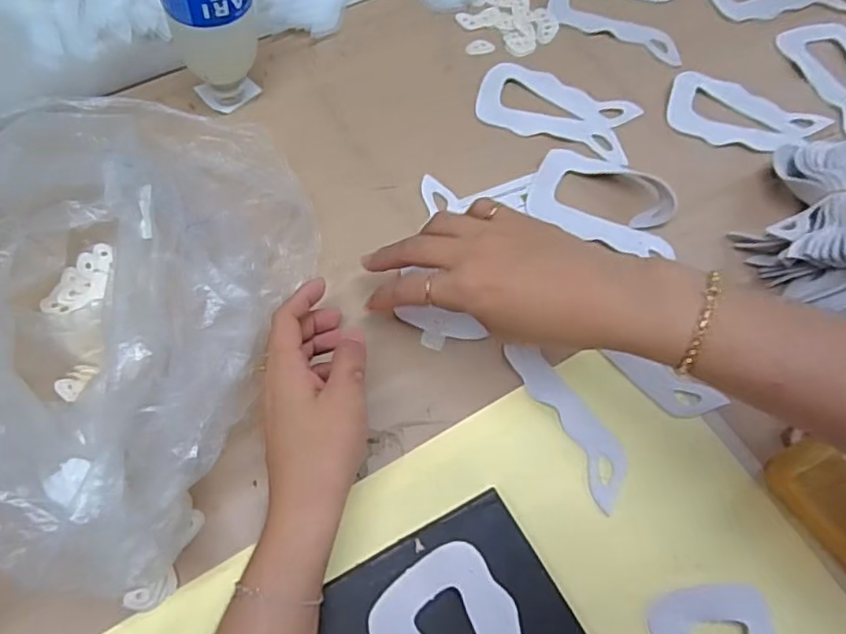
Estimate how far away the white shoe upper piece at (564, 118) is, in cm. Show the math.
Endpoints: (483, 76), (631, 121)
Physical size ≈ 12.8 cm
Size in the image = √((631 - 483)² + (121 - 76)²) = 155 px
Focal length ≈ 600 px
Depth = focal length × physical size / size in the image = 600 × 12.8 / 155 = 49.5 cm
